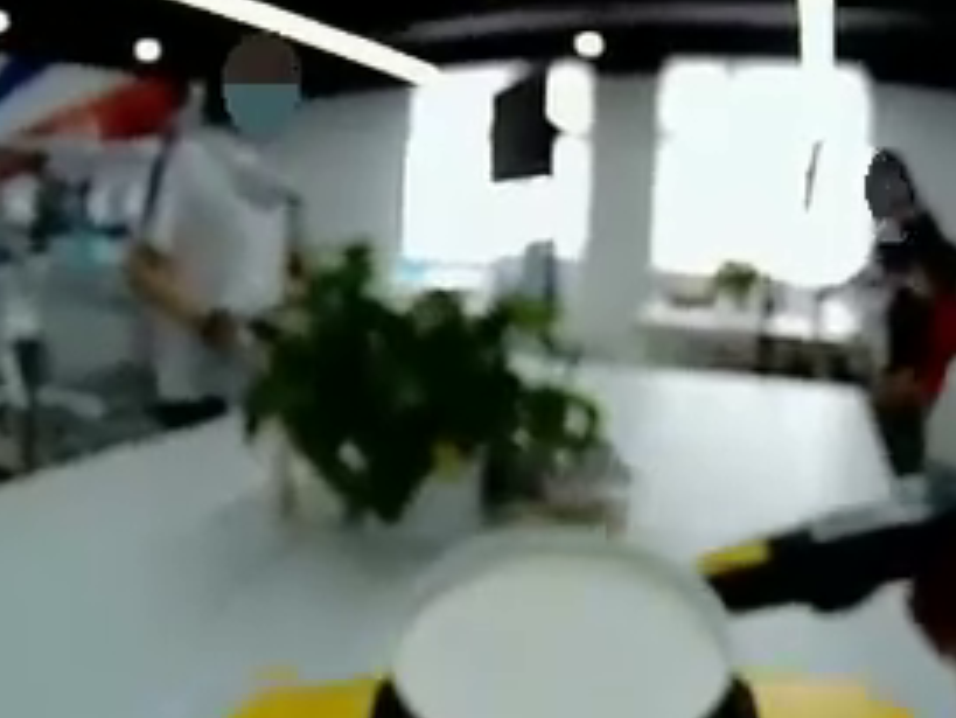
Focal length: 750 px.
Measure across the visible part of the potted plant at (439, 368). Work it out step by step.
True size ≈ 32.3 cm
Edge pixels: (284, 440), (551, 316)
Apparent size = √((551 - 284)² + (440 - 316)²) = 294 px
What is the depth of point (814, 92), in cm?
474.8
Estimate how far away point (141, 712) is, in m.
0.461
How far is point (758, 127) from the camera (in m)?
4.959
